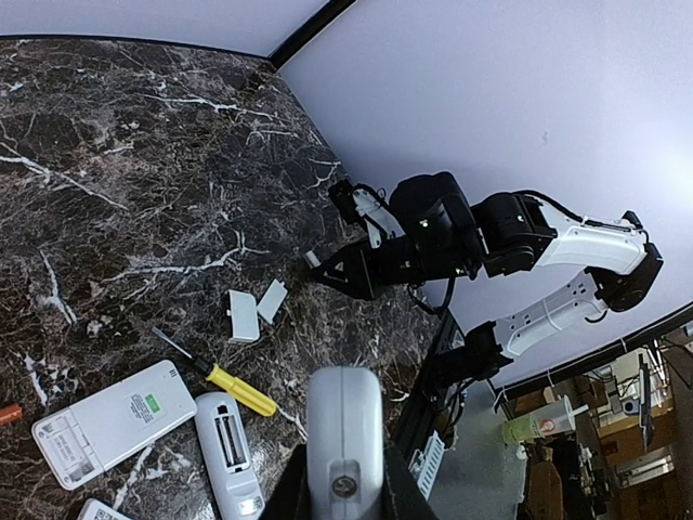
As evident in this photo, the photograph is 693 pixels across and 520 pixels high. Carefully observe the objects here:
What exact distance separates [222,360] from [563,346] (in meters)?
0.77

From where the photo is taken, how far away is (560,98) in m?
0.60

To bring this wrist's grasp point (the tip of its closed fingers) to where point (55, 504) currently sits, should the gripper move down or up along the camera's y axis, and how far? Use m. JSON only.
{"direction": "down", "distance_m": 0.119}

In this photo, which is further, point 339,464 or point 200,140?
point 200,140

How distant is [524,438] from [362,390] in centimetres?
91.0

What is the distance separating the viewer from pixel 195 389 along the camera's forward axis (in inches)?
12.33

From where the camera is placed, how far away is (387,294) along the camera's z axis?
666mm

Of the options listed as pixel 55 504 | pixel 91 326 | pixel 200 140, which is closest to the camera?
pixel 55 504

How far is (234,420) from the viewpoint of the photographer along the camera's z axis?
30.7cm

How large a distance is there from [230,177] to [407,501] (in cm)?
47.9

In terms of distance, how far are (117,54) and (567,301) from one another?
761 mm

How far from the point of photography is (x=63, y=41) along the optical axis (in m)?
0.33

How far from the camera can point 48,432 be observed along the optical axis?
0.19m

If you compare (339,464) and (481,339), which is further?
(481,339)

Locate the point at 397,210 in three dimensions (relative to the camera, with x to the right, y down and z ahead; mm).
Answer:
(58, -49, 351)

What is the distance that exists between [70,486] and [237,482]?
0.468 feet

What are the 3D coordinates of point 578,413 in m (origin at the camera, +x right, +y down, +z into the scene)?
(0.564, 0.354, 0.692)

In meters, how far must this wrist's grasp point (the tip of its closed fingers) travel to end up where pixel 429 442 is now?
0.54

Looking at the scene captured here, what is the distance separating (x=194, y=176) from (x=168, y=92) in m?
0.15

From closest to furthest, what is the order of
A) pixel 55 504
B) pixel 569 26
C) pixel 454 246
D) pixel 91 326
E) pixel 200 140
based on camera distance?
pixel 55 504, pixel 91 326, pixel 454 246, pixel 200 140, pixel 569 26

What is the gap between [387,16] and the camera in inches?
27.35

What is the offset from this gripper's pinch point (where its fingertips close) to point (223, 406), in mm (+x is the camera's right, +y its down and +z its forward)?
(-104, 76, 213)

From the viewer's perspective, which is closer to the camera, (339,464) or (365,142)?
(339,464)

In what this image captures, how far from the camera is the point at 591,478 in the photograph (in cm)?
257.1

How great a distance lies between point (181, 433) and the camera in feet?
0.92

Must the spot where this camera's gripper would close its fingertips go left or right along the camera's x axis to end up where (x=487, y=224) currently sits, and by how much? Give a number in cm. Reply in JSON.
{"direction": "right", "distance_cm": 15.5}

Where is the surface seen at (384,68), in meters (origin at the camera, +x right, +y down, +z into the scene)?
(0.105, -0.424, 0.740)
